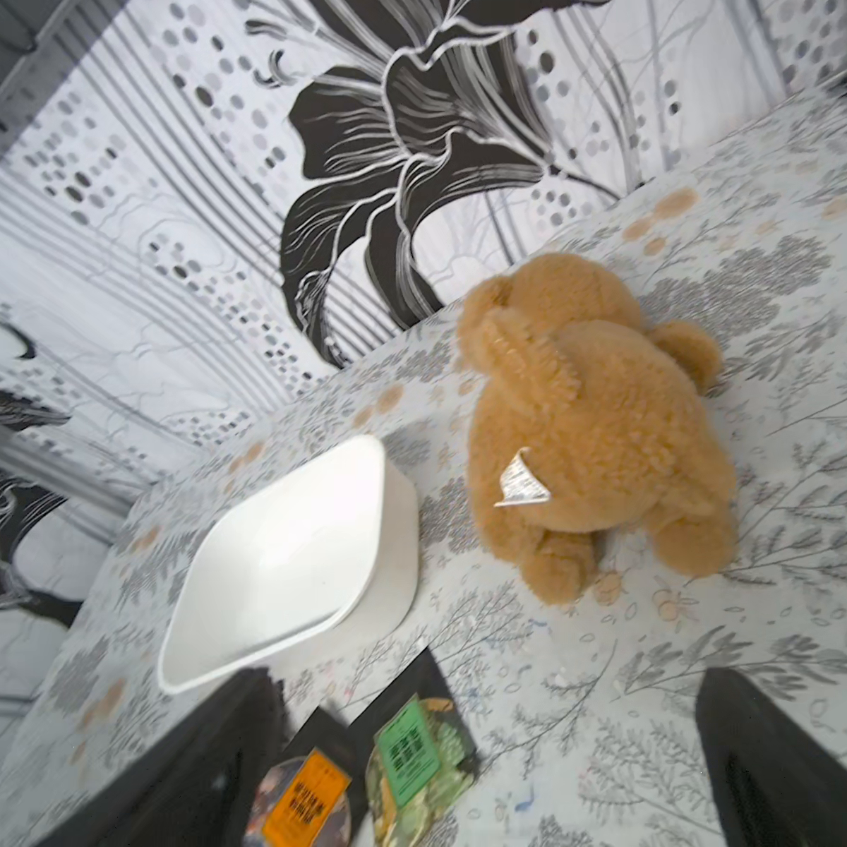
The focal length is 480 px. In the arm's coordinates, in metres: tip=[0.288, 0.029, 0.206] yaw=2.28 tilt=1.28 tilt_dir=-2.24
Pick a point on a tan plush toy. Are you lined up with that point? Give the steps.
Tan plush toy: at (593, 430)
Where the gripper would land if lowered straight down: (712, 817)
Gap right in the picture: about 0.012 m, after correcting for the viewing angle (in raw pixels, the point is left of the landing spot)
Gap up in the picture: about 0.116 m
Picture right, in the arm's axes = (cos(yaw), sin(yaw)) = (cos(2.28), sin(2.28)) = (-0.651, 0.759)
Picture up, in the arm's axes = (-sin(yaw), cos(yaw)) = (-0.759, -0.651)
Move = gap right * picture right + gap up * picture up = 0.012 * (-0.651, 0.759) + 0.116 * (-0.759, -0.651) = (-0.096, -0.066) m
Target = tip + move = (0.288, 0.029) + (-0.096, -0.066) = (0.192, -0.037) m
Length of the move = sqrt((-0.096)^2 + (-0.066)^2) = 0.116 m
Lined up (within 0.02 m)? 0.116 >= 0.02, so no
